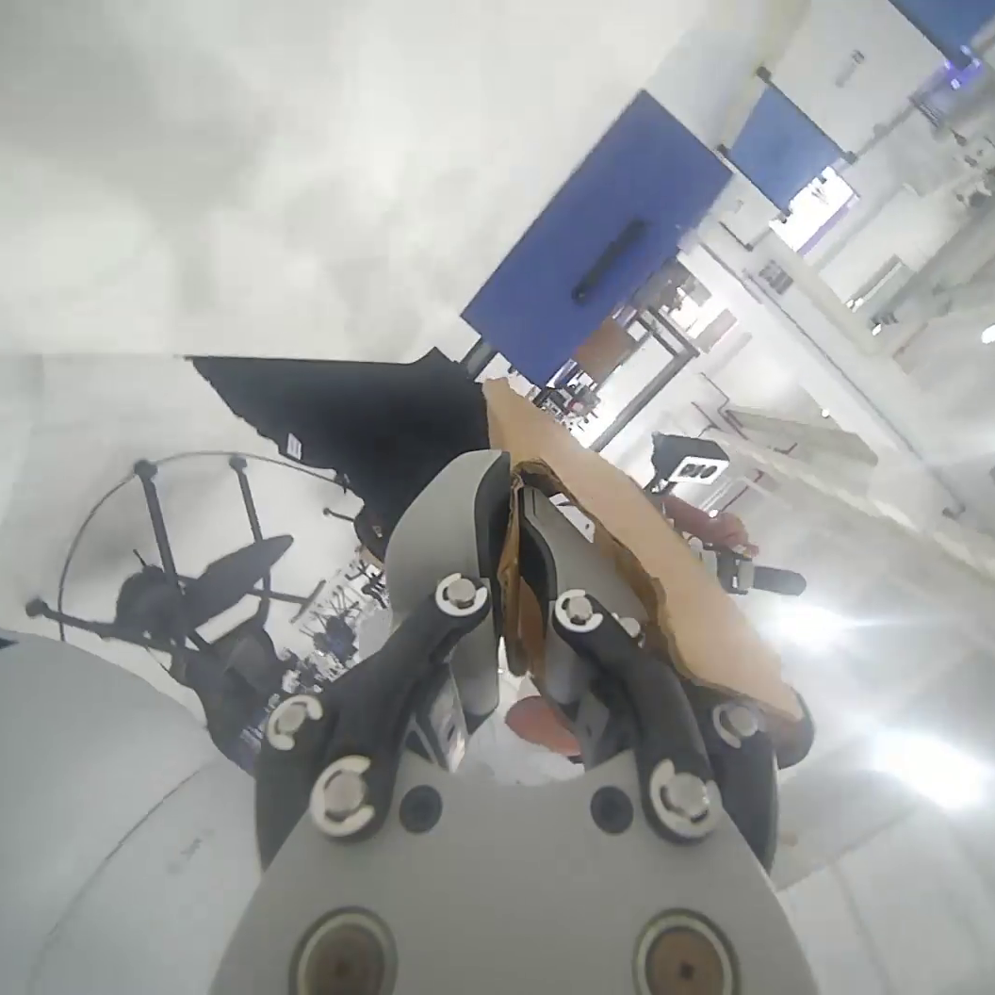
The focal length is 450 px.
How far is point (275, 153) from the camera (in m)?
0.22
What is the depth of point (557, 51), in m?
0.34
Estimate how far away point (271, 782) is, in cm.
6.2
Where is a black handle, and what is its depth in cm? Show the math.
Pixel: (634, 229)
Edges: (573, 300), (643, 219)
Span in pixels = √((643 − 573)² + (300 − 219)²) = 107 px
True span ≈ 14.1 cm
Depth = focal length × true span ÷ span in pixels = 450 × 14.1 ÷ 107 = 59.3 cm
